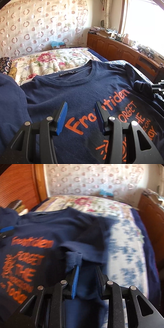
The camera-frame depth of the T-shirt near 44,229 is 8 inches.
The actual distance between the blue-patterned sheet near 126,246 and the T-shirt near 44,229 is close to 9 inches.
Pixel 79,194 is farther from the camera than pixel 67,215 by 55 inches.
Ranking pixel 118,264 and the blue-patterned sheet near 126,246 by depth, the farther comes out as the blue-patterned sheet near 126,246.
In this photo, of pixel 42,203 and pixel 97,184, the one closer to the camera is pixel 42,203.
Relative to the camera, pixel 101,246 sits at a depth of 6 inches.
